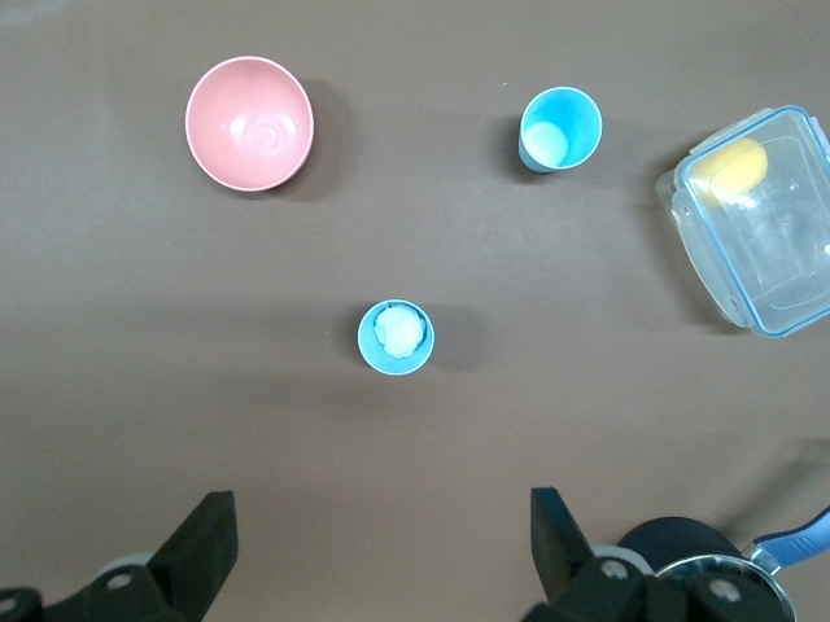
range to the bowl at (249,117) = 551 mm
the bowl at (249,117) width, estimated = 132 mm
